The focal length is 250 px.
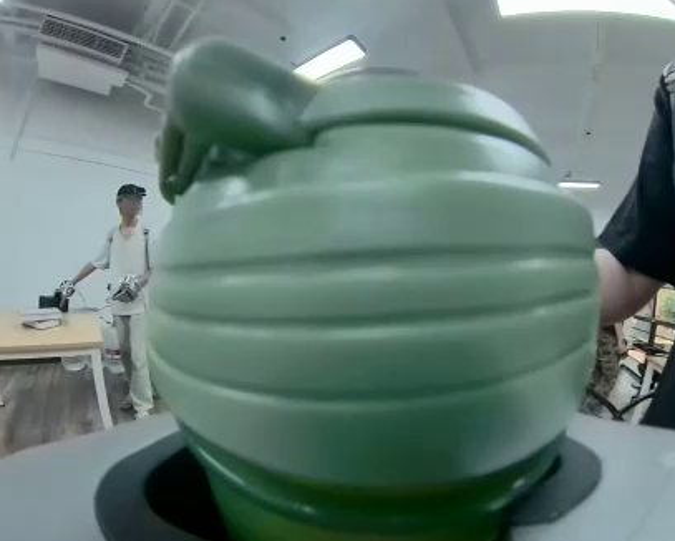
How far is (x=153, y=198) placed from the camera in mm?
2648

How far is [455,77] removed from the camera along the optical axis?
2436 millimetres

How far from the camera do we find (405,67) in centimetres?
246.7

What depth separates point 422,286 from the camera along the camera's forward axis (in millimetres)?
108

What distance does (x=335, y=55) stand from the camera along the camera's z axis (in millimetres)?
1600
